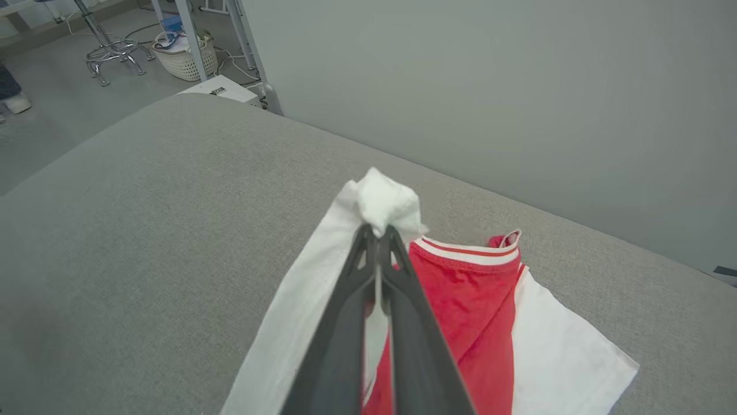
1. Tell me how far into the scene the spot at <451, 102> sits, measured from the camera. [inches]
21.5 in
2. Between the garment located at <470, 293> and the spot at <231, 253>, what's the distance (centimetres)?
26.3 cm
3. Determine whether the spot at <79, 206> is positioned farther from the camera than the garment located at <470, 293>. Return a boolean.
True
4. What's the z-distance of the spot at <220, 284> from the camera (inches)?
11.9 in
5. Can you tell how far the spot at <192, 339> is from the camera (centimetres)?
27.1 cm
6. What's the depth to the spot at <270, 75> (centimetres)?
80.0 cm
